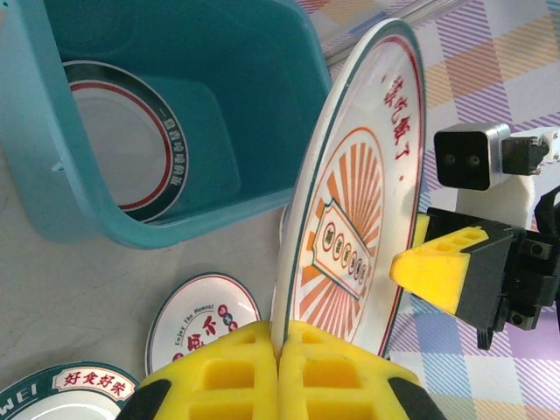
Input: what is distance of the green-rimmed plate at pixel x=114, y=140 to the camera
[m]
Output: 0.382 metres.
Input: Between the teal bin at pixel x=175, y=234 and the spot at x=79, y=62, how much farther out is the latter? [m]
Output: Roughly 0.132 metres farther from the camera.
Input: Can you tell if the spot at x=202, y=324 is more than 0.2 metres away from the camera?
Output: Yes.
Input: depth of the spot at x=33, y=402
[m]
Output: 0.289 metres or so.
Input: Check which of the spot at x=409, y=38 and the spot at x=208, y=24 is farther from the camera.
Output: The spot at x=208, y=24 is farther.
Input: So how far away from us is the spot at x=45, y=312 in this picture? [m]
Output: 0.314 metres.
